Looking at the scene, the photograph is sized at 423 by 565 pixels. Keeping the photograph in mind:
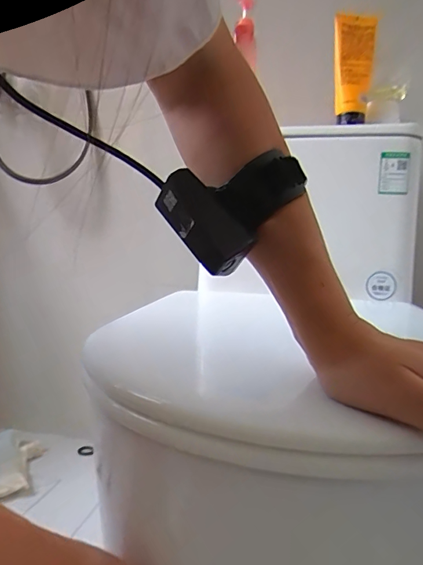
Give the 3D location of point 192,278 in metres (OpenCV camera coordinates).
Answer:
(-0.039, -0.009, 0.854)

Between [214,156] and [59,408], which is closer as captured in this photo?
[214,156]

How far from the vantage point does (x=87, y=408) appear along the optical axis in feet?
3.255

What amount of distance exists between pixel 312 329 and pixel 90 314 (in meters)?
0.819

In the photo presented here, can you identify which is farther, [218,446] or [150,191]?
[150,191]

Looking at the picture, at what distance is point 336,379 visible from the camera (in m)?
0.243

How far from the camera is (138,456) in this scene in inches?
11.56

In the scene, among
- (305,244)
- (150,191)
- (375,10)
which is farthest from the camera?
(150,191)

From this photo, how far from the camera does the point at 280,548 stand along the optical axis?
310 mm

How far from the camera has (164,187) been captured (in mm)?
272

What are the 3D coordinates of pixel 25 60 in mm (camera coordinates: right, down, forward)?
(-108, -129, 242)

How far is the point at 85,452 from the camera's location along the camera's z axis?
3.214ft

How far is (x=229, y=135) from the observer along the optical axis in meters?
0.276

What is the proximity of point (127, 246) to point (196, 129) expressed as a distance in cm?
69.6

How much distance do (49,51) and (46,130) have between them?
0.834 meters

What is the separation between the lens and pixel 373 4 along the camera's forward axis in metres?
0.673

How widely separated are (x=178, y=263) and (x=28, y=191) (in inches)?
18.17

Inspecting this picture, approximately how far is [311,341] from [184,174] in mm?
135

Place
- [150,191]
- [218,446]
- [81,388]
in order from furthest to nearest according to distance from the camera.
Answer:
1. [81,388]
2. [150,191]
3. [218,446]

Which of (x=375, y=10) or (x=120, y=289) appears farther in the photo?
(x=120, y=289)

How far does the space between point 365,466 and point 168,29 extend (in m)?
0.262

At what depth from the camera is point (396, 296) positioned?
65.6 cm

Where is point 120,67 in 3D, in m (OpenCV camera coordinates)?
(-0.051, -0.121, 0.235)
